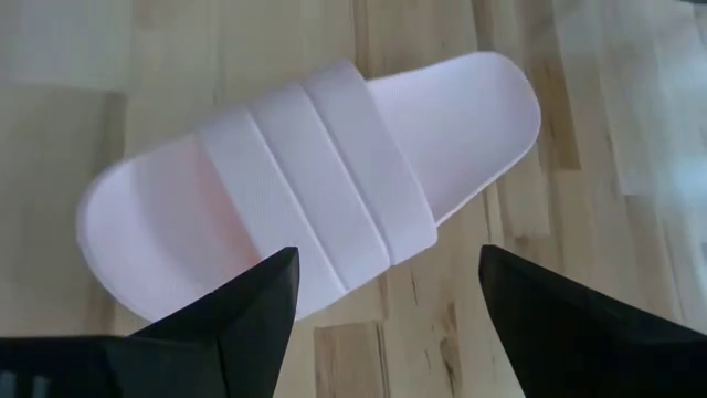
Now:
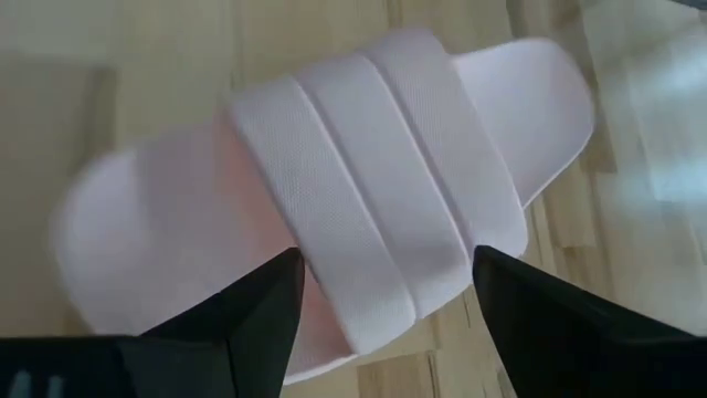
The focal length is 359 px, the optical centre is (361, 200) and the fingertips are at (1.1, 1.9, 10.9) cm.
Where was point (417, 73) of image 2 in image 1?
[340, 101]
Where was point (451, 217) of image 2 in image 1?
[371, 220]
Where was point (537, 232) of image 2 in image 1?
[489, 224]
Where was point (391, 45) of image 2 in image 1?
[322, 78]
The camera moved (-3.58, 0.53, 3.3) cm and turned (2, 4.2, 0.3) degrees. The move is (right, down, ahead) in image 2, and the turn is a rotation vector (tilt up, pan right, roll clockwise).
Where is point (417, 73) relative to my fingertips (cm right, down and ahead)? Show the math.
Match in image 1: (340, 101)
Lens distortion: small
Corrected for the turn = (340, 101) rotated by (-2, -4.2, -0.3) degrees = (313, 114)
Shift in x = 313 − 417 = -104 px
Pixels from centre = 313 − 361 = -48 px
Depth = (focal length × move right − pixels from centre × move ahead) ÷ shift = (359 × (-3.58) − (-48) × 3.3) ÷ (-104) = (-1285.22 − (-158.4)) ÷ (-104) = -1126.82 ÷ (-104) = 10.8 cm
Right of the camera = (x − centre x) × depth ÷ focal length = (417 − 361) × 10.8 ÷ 359 = 1.7 cm
Down from the camera = (y − centre y) × depth ÷ focal length = (73 − 200) × 10.8 ÷ 359 = -3.8 cm
From the fingertips = (right, down, depth) − fingertips = (1.7, -3.8, 10.8) − (1.1, 1.9, 10.9) = (0.6, -5.7, -0.1) cm
Between the fingers? no
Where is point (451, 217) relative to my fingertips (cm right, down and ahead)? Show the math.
Match in image 1: (371, 220)
Lens distortion: small
Corrected for the turn = (371, 220) rotated by (-2, -4.2, -0.3) degrees = (345, 233)
Shift in x = 345 − 451 = -106 px
Pixels from centre = 345 − 361 = -16 px
Depth = (focal length × move right − pixels from centre × move ahead) ÷ shift = (359 × (-3.58) − (-16) × 3.3) ÷ (-106) = (-1285.22 − (-52.8)) ÷ (-106) = -1232.42 ÷ (-106) = 11.6 cm
Right of the camera = (x − centre x) × depth ÷ focal length = (451 − 361) × 11.6 ÷ 359 = 2.9 cm
Down from the camera = (y − centre y) × depth ÷ focal length = (217 − 200) × 11.6 ÷ 359 = 0.5 cm
From the fingertips = (right, down, depth) − fingertips = (2.9, 0.5, 11.6) − (1.1, 1.9, 10.9) = (1.8, -1.4, 0.7) cm
Between the fingers? maybe
